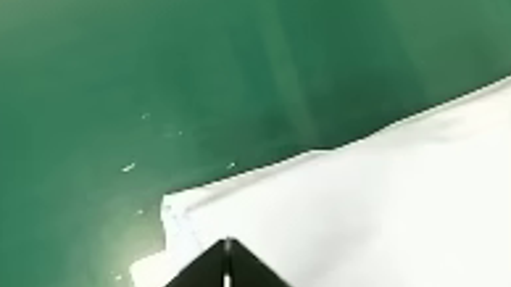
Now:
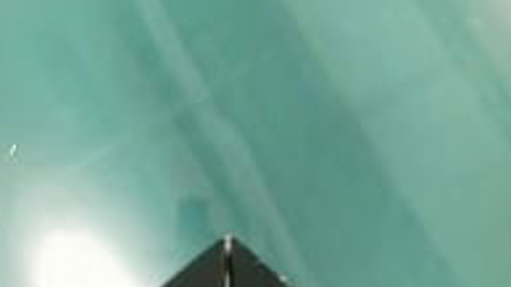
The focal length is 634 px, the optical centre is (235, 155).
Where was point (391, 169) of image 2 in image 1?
out of view
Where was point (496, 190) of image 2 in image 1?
out of view
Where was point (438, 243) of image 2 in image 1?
out of view
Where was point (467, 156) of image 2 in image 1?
out of view
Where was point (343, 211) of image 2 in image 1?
out of view
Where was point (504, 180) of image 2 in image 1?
out of view
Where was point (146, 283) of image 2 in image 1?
out of view
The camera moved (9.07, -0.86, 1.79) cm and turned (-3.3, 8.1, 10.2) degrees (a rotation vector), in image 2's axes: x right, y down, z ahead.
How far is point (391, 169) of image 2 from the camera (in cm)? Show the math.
Match in image 1: out of view, so can't triangulate
Depth ≈ 43.0 cm
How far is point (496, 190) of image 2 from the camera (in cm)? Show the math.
Match in image 1: out of view, so can't triangulate
Depth ≈ 42.9 cm
